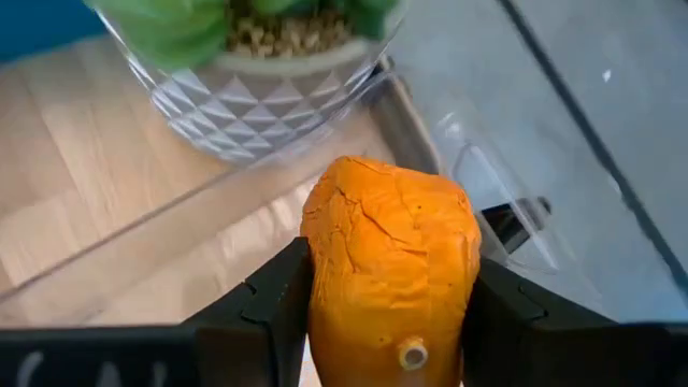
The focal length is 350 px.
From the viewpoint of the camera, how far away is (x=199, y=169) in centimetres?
22.9

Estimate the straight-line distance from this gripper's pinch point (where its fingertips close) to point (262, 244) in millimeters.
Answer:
137

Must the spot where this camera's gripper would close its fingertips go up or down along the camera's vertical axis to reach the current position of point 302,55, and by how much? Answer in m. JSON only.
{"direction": "up", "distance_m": 0.066}

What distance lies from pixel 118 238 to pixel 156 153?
5.7 cm

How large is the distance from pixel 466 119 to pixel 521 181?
2.76 inches

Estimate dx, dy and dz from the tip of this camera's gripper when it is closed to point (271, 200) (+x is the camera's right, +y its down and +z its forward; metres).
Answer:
(-0.058, -0.012, 0.127)

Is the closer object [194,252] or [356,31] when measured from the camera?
[356,31]

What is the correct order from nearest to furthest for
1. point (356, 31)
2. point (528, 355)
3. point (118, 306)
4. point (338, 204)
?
point (528, 355) → point (338, 204) → point (356, 31) → point (118, 306)

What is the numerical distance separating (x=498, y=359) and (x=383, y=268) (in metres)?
0.029

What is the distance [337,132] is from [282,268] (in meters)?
0.186

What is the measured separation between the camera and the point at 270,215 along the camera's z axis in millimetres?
234

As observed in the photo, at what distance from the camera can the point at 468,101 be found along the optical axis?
0.296 meters

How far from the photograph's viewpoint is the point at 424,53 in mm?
295

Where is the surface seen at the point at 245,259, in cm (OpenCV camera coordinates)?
(-6.2, 4.4, 22.5)

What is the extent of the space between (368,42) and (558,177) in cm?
25.6

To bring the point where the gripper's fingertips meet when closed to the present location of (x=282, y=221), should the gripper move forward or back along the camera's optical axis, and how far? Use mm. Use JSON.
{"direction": "forward", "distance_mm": 126}

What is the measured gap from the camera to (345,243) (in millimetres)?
79

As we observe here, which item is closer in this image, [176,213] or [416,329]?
[416,329]

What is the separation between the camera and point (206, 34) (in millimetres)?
102

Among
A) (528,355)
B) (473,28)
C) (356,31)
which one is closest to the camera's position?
(528,355)

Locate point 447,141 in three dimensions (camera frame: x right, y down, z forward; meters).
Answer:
(0.085, -0.040, 0.281)

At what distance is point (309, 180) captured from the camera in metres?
0.245

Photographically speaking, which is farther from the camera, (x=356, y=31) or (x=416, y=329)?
(x=356, y=31)

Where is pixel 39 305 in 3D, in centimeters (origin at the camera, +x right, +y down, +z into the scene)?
(-16.8, 6.4, 19.2)

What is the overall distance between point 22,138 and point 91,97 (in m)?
0.045

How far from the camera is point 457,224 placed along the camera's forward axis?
78mm

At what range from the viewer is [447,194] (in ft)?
0.280
